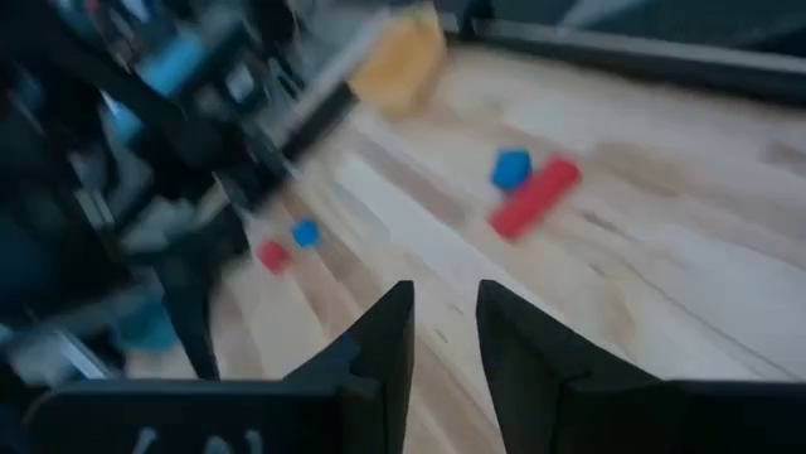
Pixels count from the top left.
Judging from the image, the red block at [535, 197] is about 9.3 centimetres long.
